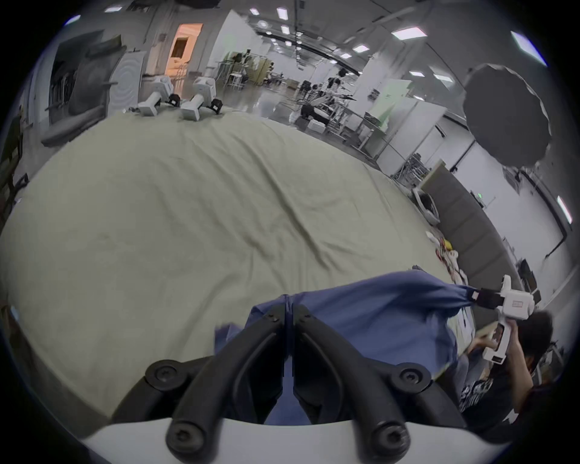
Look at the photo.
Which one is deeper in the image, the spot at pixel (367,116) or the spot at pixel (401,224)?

the spot at pixel (367,116)

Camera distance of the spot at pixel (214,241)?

27.1 centimetres

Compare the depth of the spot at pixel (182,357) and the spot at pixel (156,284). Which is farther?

the spot at pixel (156,284)

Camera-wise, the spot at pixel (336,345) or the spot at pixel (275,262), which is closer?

the spot at pixel (336,345)

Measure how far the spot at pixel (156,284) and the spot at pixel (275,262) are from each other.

19.6 centimetres

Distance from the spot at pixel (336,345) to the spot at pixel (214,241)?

25.8 centimetres

